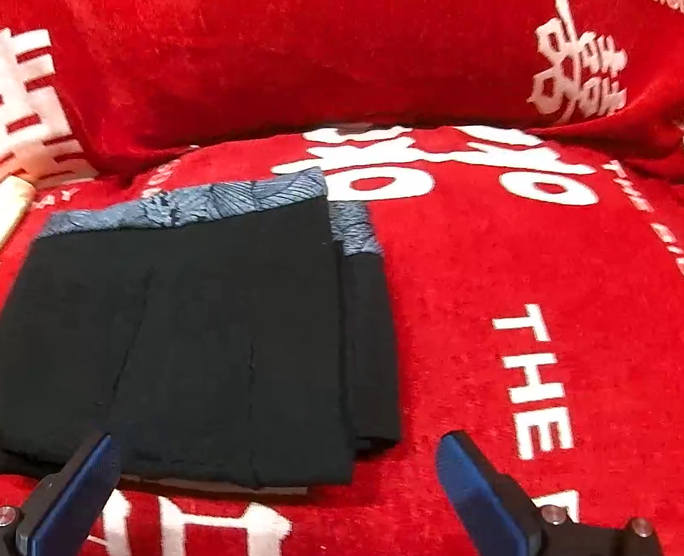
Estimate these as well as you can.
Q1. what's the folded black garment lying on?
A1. It's lying on a red fabric cover with white lettering and symbols.

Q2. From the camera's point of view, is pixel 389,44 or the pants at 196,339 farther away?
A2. Pixel 389,44

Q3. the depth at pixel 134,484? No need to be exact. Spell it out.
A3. Nineteen centimetres

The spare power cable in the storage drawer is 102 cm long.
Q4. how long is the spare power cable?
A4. The spare power cable is 102 cm long.

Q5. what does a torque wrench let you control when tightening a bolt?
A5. It lets you control how much torque is applied to the bolt.

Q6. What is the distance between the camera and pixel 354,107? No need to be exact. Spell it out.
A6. Forty-four centimetres

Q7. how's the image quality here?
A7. Well lit, slightly soft

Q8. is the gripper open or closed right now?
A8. The gripper is open, with a wide gap between its fingers.

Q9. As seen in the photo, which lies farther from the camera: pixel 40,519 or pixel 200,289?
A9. Pixel 200,289

